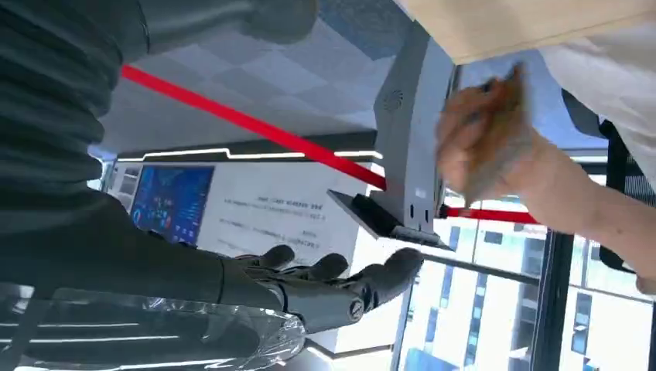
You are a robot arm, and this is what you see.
Operator: Pixel (405, 89) — depth?
A. 1.25 m
B. 2.68 m
C. 0.27 m
D. 0.58 m
Robot: A.
Operator: Pixel (352, 230) — depth?
A. 1.90 m
B. 3.21 m
C. 5.41 m
Robot: B.
Operator: Pixel (319, 175) — depth?
A. 11.03 m
B. 3.71 m
C. 6.40 m
Robot: B.
Operator: Pixel (299, 161) — depth?
A. 4.00 m
B. 13.05 m
C. 7.23 m
D. 23.58 m
Robot: A.
Operator: Pixel (244, 88) — depth?
A. 1.65 m
B. 2.88 m
Robot: B.
